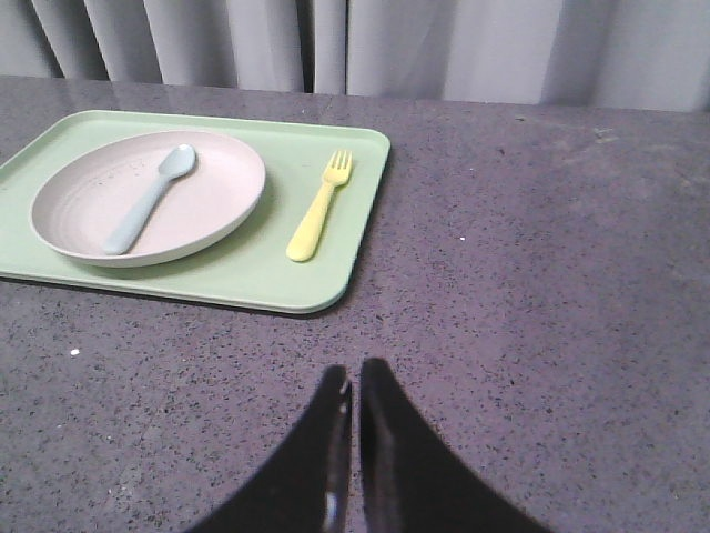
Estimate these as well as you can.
Estimate the distance between the camera and pixel (113,392). Give it in cm. Round it. Number only. Answer: 35
Estimate the distance between the camera and pixel (448,421). Give it in cm. Round it. Number only. Answer: 33
Which is nearest the camera out of pixel (539,271) and pixel (92,370)? Answer: pixel (92,370)
Is pixel (556,425) nearer to the point the photo was taken from than pixel (161,129)? Answer: Yep
How far from pixel (161,129) is pixel (448,421) in cm? Round it. Number only. Answer: 46
Estimate the distance between the camera and pixel (389,382). Give it in cm. Round it. Number only. Answer: 10
Could you tell me how far apart pixel (539,271) and pixel (92,370) really are in cm? Round it. Number only. Answer: 33
